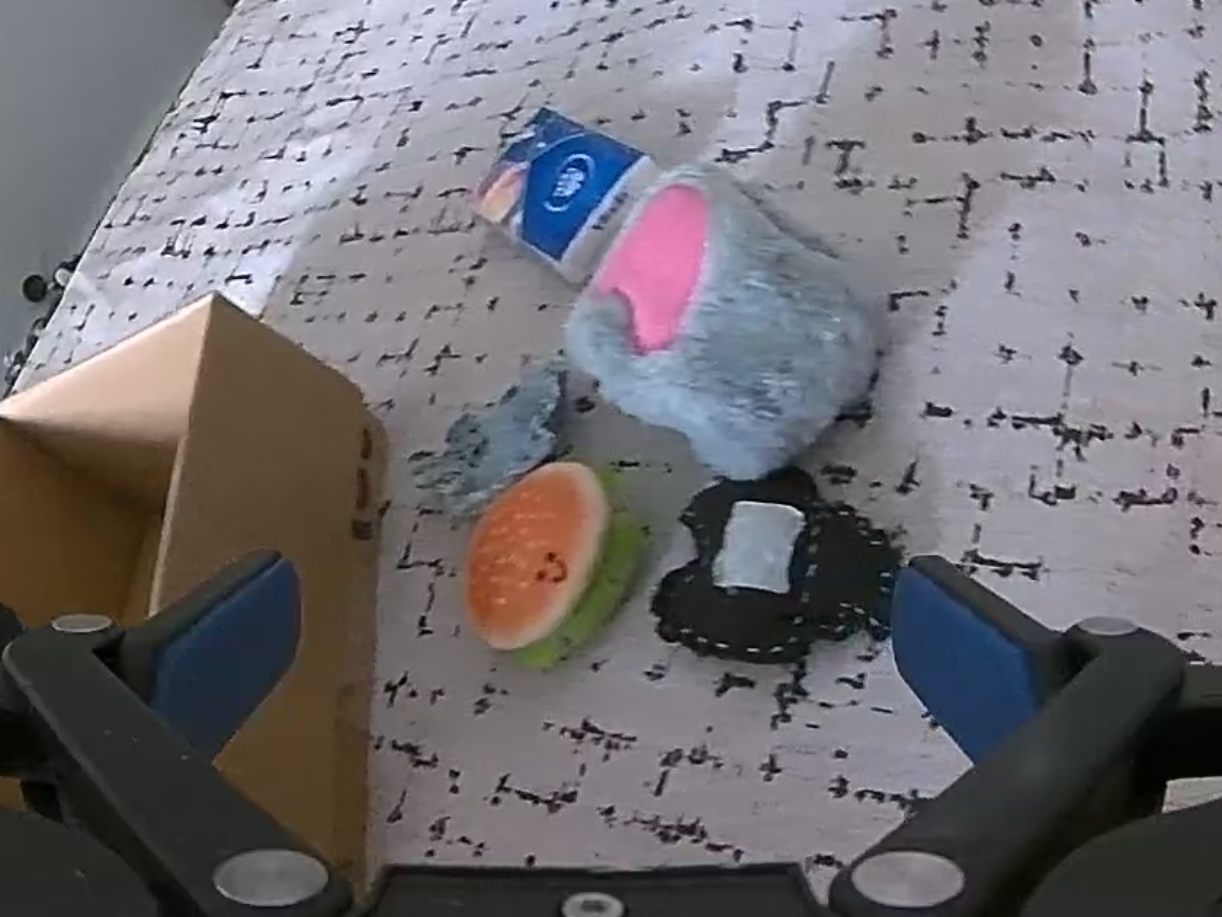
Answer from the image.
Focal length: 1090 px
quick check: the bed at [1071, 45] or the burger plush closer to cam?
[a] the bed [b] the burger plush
b
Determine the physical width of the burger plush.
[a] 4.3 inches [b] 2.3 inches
b
